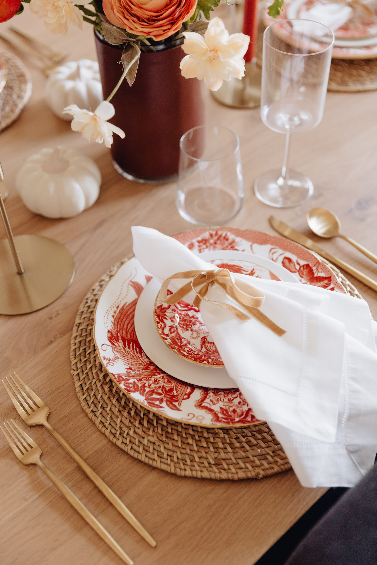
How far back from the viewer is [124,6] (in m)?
0.60

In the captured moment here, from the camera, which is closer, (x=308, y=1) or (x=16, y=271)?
(x=16, y=271)

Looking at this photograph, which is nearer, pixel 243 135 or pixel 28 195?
pixel 28 195

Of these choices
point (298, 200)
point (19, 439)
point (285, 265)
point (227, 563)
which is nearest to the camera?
point (227, 563)

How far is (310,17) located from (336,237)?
612 millimetres

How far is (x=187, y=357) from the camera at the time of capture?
1.96 ft

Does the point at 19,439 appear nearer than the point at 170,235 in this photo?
Yes

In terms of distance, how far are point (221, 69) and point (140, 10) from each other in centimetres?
13

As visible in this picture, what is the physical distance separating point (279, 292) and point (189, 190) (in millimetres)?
353

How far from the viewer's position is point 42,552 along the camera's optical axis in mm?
522

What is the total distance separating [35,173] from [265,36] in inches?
17.5

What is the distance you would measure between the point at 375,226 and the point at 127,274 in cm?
45

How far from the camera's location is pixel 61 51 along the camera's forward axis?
3.94ft

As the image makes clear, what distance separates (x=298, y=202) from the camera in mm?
885

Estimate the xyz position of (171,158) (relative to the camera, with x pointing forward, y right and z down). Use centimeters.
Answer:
(88, -3, -23)

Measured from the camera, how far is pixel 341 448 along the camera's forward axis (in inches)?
20.9

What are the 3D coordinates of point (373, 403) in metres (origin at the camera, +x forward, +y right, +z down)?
(0.53, 0.21, 0.14)

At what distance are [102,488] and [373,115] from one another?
928mm

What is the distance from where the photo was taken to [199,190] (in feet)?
2.91

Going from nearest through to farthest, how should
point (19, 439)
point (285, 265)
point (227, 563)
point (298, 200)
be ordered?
point (227, 563) → point (19, 439) → point (285, 265) → point (298, 200)

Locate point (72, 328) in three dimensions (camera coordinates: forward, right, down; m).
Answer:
(0.72, -0.18, 0.07)

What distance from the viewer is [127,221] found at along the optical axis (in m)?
0.87

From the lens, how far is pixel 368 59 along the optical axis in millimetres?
1125
